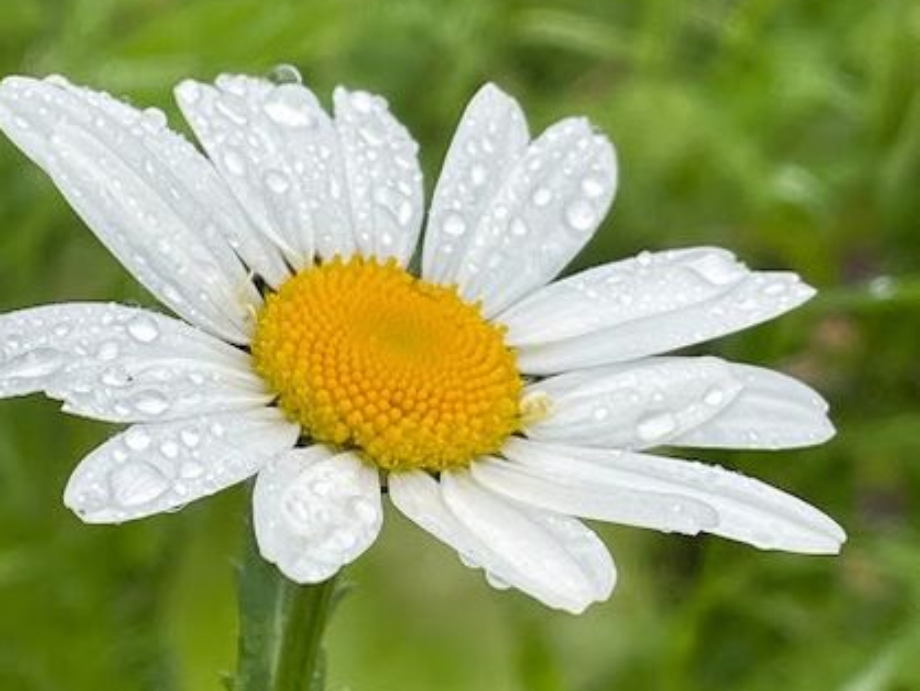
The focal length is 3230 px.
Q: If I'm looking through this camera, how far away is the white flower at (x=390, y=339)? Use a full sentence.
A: Seen from the camera, the white flower at (x=390, y=339) lies at a depth of 19.0 cm.
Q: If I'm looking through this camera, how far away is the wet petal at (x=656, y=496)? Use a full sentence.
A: Seen from the camera, the wet petal at (x=656, y=496) lies at a depth of 17.6 cm.
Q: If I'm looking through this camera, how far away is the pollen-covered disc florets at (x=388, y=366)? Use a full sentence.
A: Seen from the camera, the pollen-covered disc florets at (x=388, y=366) lies at a depth of 18.5 cm.
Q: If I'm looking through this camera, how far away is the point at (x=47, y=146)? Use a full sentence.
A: Seen from the camera, the point at (x=47, y=146) lies at a depth of 18.7 cm.
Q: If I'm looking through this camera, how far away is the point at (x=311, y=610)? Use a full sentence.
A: Seen from the camera, the point at (x=311, y=610) lies at a depth of 17.1 cm.
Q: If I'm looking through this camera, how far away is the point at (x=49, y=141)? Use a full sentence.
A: Seen from the camera, the point at (x=49, y=141) lies at a depth of 18.8 cm.
